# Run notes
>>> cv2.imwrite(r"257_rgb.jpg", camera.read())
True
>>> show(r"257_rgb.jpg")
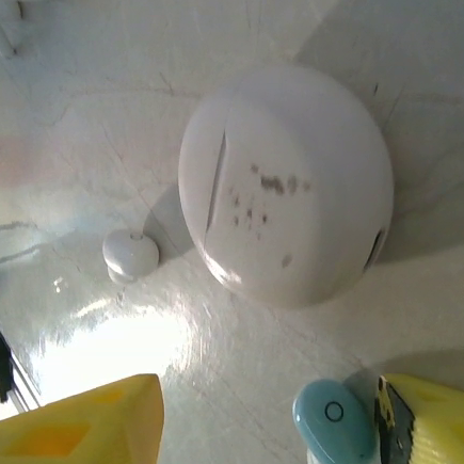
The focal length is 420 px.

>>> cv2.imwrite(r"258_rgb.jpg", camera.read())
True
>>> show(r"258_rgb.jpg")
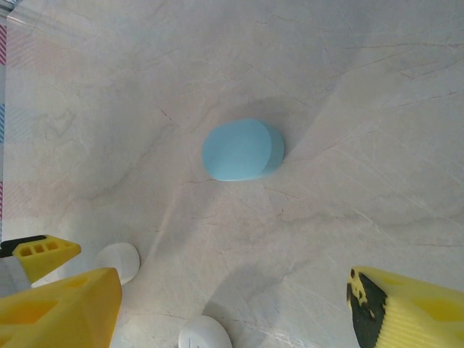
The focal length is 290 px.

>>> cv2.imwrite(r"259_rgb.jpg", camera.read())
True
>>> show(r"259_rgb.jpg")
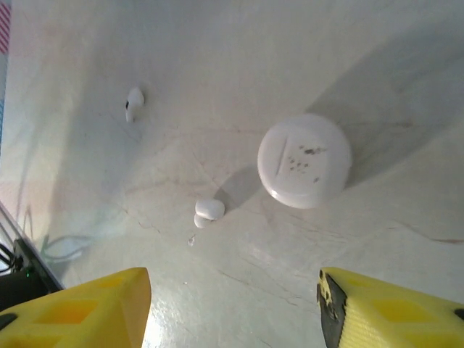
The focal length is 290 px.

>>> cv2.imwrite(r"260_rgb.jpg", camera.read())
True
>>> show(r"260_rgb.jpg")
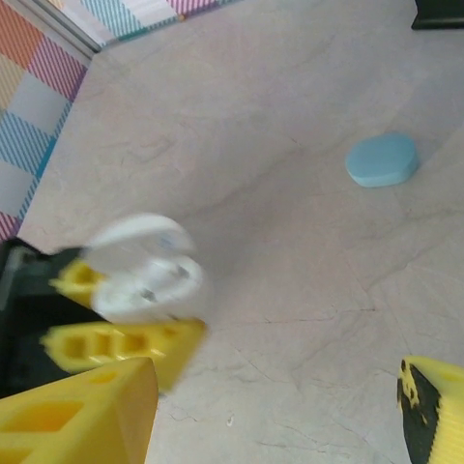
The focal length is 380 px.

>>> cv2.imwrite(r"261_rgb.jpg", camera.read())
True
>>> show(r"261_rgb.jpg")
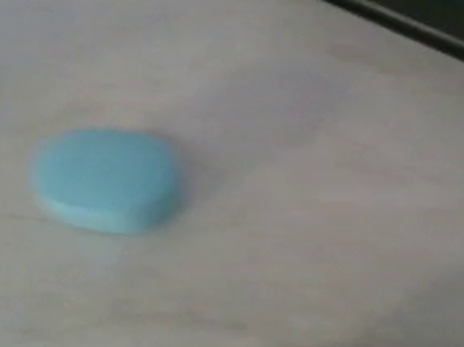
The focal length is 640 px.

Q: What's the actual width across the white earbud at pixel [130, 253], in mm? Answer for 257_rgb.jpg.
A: 19
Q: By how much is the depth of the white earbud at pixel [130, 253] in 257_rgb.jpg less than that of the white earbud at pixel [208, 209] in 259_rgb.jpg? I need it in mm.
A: 52
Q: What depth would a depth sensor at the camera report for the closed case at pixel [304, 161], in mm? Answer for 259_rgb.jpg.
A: 139
